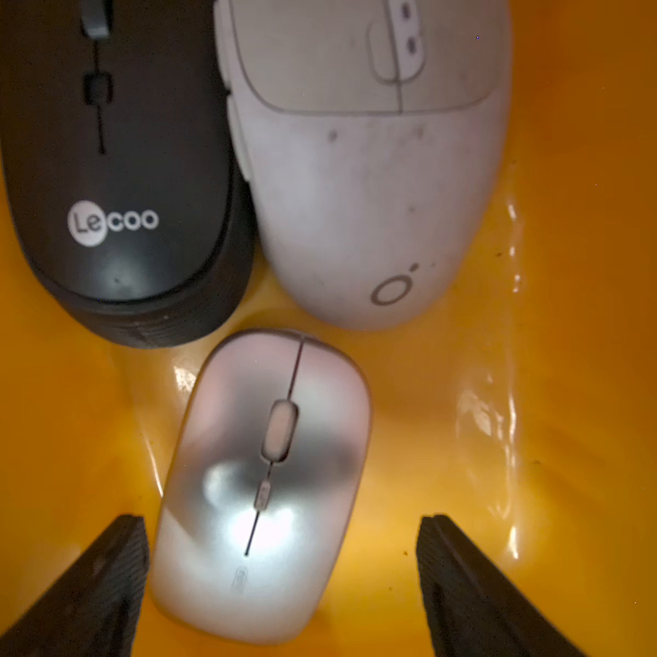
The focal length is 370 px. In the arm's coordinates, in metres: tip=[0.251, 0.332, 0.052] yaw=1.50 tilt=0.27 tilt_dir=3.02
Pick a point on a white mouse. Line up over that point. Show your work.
White mouse: at (370, 87)
Where the gripper would land: (291, 487)
Error right in the image ≈ 0.014 m
Error up in the image ≈ 0.097 m
Image right, in the arm's axes = (cos(yaw), sin(yaw)) = (cos(1.50), sin(1.50)) = (0.071, 0.997)
Image up, in the arm's axes = (-sin(yaw), cos(yaw)) = (-0.997, 0.071)
Move = error right * image right + error up * image up = 0.014 * (0.071, 0.997) + 0.097 * (-0.997, 0.071) = (-0.096, 0.021) m
Goal = tip + move = (0.251, 0.332) + (-0.096, 0.021) = (0.155, 0.353) m
Distance to move = sqrt((-0.096)^2 + 0.021^2) = 0.098 m
Lined up before the move (within 0.02 m)? 0.098 >= 0.02, so no
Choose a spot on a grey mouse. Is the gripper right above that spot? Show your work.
Grey mouse: at (261, 487)
Where the gripper would land: (291, 487)
Error right in the image ≈ -0.009 m
Error up in the image ≈ 0.000 m
Image right, in the arm's axes = (cos(yaw), sin(yaw)) = (cos(1.50), sin(1.50)) = (0.071, 0.997)
Image up, in the arm's axes = (-sin(yaw), cos(yaw)) = (-0.997, 0.071)
Move = error right * image right + error up * image up = -0.009 * (0.071, 0.997) + 0.000 * (-0.997, 0.071) = (-0.001, -0.009) m
Goal = tip + move = (0.251, 0.332) + (-0.001, -0.009) = (0.250, 0.323) m
Distance to move = sqrt((-0.001)^2 + (-0.009)^2) = 0.009 m
Lined up (within 0.02 m)? 0.009 < 0.02, so yes
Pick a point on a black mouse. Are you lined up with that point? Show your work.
Black mouse: at (130, 201)
Where the gripper would land: (291, 487)
Error right in the image ≈ -0.040 m
Error up in the image ≈ 0.078 m
Image right, in the arm's axes = (cos(yaw), sin(yaw)) = (cos(1.50), sin(1.50)) = (0.071, 0.997)
Image up, in the arm's axes = (-sin(yaw), cos(yaw)) = (-0.997, 0.071)
Move = error right * image right + error up * image up = -0.040 * (0.071, 0.997) + 0.078 * (-0.997, 0.071) = (-0.081, -0.034) m
Goal = tip + move = (0.251, 0.332) + (-0.081, -0.034) = (0.170, 0.298) m
Distance to move = sqrt((-0.081)^2 + (-0.034)^2) = 0.088 m
Lined up (within 0.02 m)? 0.088 >= 0.02, so no
